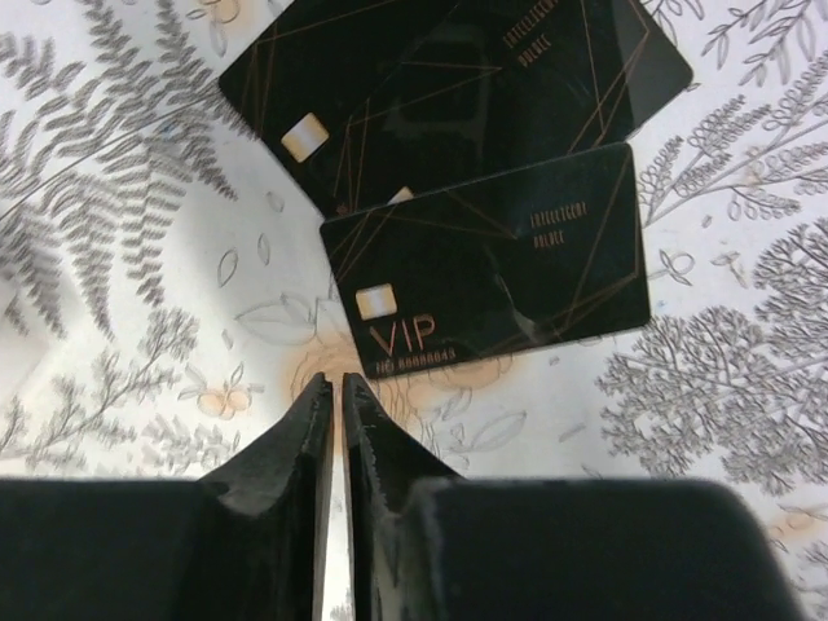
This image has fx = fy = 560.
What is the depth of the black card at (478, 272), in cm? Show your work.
Real span: about 8.5 cm
Endpoints: (344, 306), (639, 232)
Span in pixels = sqrt((639 - 344)^2 + (306 - 232)^2) = 304 px
Distance from the camera = focal length * real span / span in pixels = 560 * 8.5 / 304 = 15.7 cm
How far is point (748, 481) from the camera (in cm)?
17.2
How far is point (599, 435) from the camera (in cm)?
17.4
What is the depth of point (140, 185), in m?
0.168
